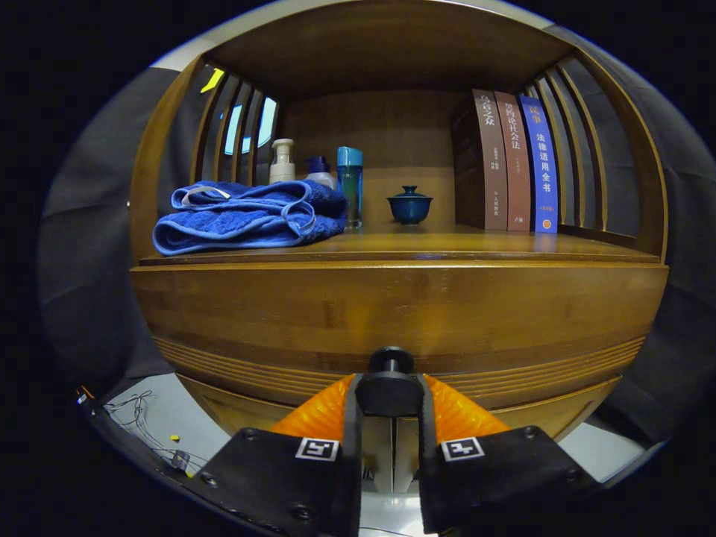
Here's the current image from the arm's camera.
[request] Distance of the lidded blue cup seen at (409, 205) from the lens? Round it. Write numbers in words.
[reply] Thirty-six centimetres
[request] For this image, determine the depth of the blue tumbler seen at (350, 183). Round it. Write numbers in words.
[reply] Thirty-five centimetres
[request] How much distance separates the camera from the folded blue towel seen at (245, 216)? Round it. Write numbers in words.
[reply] Eighteen centimetres
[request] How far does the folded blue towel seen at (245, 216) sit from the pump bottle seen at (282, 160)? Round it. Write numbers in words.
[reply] Twenty-five centimetres
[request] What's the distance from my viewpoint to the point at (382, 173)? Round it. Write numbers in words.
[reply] Forty-six centimetres
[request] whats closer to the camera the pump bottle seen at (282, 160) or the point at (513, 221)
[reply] The point at (513, 221)
